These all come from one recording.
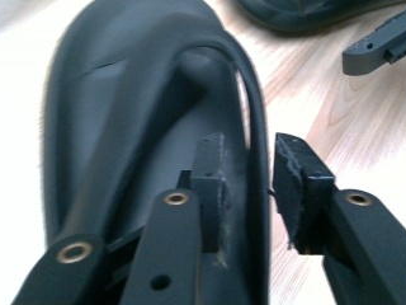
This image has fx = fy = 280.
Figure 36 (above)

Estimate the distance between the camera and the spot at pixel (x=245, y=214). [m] 0.166 meters.
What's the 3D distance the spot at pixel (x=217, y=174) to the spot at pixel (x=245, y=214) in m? 0.096 meters.
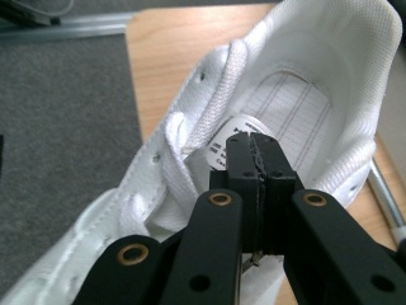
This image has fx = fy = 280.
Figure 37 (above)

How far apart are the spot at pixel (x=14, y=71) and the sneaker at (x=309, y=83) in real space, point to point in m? 1.047 meters.
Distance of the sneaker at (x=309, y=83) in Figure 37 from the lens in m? 0.172 meters.
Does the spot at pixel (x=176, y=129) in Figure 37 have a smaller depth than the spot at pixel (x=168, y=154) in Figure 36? Yes.
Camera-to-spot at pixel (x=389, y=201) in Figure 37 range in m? 0.182 meters.
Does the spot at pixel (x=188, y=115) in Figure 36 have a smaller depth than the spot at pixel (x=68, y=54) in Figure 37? Yes.
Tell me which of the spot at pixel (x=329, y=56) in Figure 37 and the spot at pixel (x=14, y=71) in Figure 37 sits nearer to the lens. The spot at pixel (x=329, y=56) in Figure 37.
